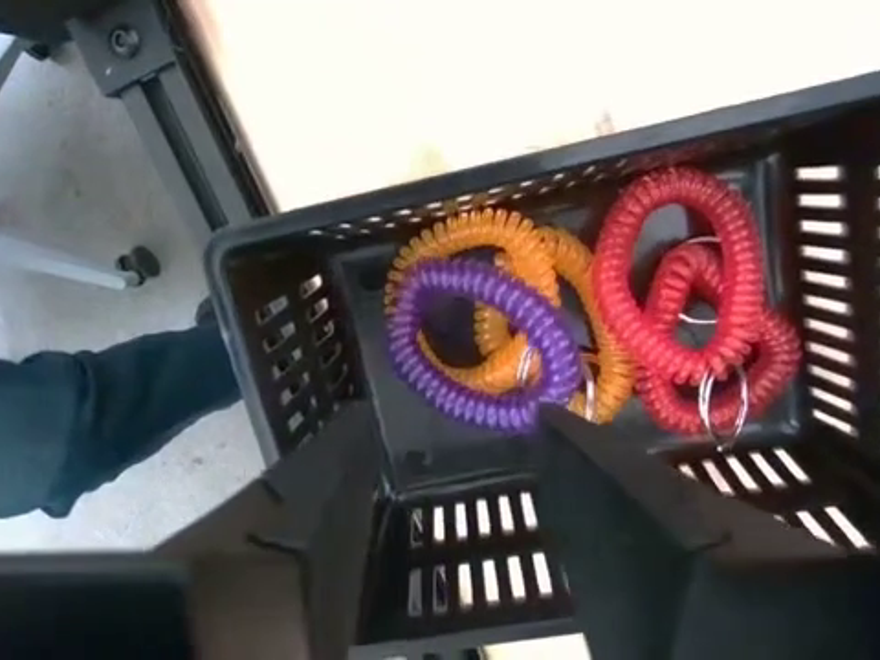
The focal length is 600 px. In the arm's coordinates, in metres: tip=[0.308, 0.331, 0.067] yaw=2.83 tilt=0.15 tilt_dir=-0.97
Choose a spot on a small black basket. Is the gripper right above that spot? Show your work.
Small black basket: pixel (857, 154)
Spot straight below the gripper: (468, 321)
Gap right in the image ≈ 0.087 m
Gap up in the image ≈ 0.048 m
Image right, in the arm's axes = (cos(yaw), sin(yaw)) = (cos(2.83), sin(2.83)) = (-0.952, 0.307)
Image up, in the arm's axes = (-sin(yaw), cos(yaw)) = (-0.307, -0.952)
Move = gap right · image right + gap up · image up = 0.087 · (-0.952, 0.307) + 0.048 · (-0.307, -0.952) = (-0.098, -0.019) m
Target = tip + move = (0.308, 0.331) + (-0.098, -0.019) = (0.210, 0.312) m
Distance to move = √((-0.098)² + (-0.019)²) = 0.100 m
Lined up (within 0.02 m)? 0.100 ≥ 0.02, so no
